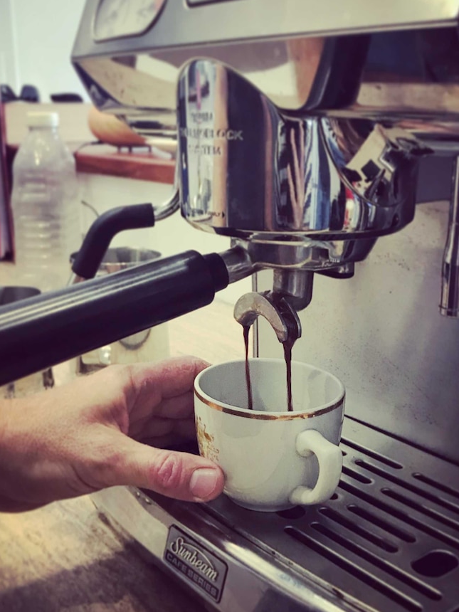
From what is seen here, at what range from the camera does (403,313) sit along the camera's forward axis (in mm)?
436

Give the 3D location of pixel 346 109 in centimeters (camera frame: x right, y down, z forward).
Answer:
(5, -8, 31)

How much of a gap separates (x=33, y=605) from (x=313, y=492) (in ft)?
0.51

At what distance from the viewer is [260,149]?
326 mm

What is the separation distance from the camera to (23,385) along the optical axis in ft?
2.01

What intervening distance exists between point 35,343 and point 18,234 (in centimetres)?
94

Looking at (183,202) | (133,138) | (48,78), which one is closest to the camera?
(183,202)

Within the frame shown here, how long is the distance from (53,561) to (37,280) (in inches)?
27.8

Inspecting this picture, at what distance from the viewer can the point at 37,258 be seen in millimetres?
1111

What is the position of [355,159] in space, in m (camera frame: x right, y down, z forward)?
(0.06, -0.07, 0.33)

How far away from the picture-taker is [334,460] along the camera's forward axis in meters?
0.33

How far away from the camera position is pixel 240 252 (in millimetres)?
364

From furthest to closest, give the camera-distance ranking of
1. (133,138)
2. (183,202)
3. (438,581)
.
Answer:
1. (133,138)
2. (183,202)
3. (438,581)

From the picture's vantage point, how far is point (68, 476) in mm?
365

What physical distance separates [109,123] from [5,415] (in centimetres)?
80

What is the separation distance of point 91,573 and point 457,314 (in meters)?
0.24

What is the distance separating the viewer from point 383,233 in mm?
352

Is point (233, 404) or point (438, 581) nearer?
point (438, 581)

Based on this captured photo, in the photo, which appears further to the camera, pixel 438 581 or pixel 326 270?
pixel 326 270

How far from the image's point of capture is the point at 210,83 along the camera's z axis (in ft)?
1.10

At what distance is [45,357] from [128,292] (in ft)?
0.15

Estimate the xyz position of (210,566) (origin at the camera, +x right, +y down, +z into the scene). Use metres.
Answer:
(-0.01, 0.13, 0.35)
